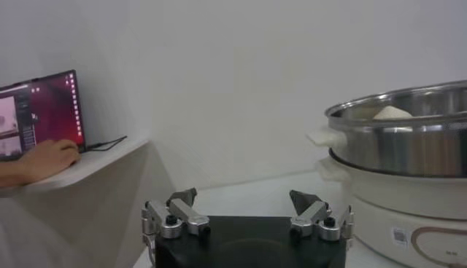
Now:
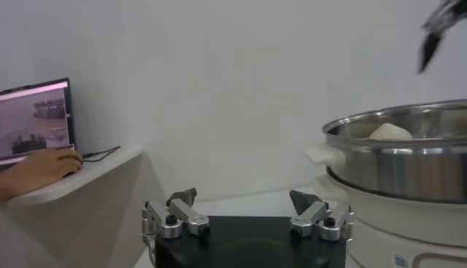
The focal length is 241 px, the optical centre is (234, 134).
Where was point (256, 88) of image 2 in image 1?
[259, 75]
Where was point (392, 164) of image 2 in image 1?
[392, 143]
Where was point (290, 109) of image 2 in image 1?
[293, 96]
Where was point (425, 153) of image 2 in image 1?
[424, 130]
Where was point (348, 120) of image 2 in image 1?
[350, 104]
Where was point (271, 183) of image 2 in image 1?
[276, 170]
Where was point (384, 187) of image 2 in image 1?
[384, 165]
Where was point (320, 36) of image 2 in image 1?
[323, 22]
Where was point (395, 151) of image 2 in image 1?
[395, 130]
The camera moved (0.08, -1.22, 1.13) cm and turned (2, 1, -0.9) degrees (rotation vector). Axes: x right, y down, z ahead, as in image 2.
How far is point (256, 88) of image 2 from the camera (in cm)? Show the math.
In image 1: (259, 75)
Lens distortion: small
With the camera's turn undone = (259, 75) rotated by (-2, -1, 0.9) degrees = (255, 84)
Shift in y = 84 − 88 = -4 px, too small to triangulate
Estimated depth ≈ 68.7 cm
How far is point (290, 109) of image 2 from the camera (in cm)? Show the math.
In image 1: (293, 96)
Lens distortion: small
With the camera's turn undone = (293, 96) rotated by (-2, -1, 0.9) degrees = (289, 106)
Shift in y = 106 − 109 = -3 px, too small to triangulate
Estimated depth ≈ 68.8 cm
